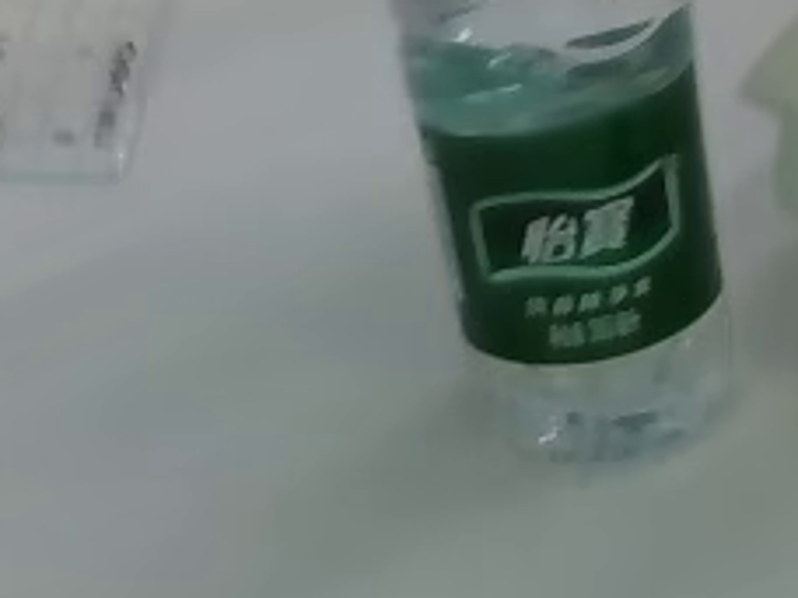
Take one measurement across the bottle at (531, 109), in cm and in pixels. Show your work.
Actual span ≈ 5.8 cm
Edges: (415, 124), (697, 89)
Apparent span = √((697 - 415)² + (124 - 89)²) = 284 px
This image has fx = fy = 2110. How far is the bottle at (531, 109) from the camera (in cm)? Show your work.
Depth = focal length · actual span / apparent span = 2110 · 5.8 / 284 = 43.1 cm
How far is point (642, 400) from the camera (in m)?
0.459
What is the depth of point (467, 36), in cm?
41.7
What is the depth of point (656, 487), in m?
0.460
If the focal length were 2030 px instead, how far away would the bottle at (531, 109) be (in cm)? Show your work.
Depth = focal length · actual span / apparent span = 2030 · 5.8 / 284 = 41.5 cm
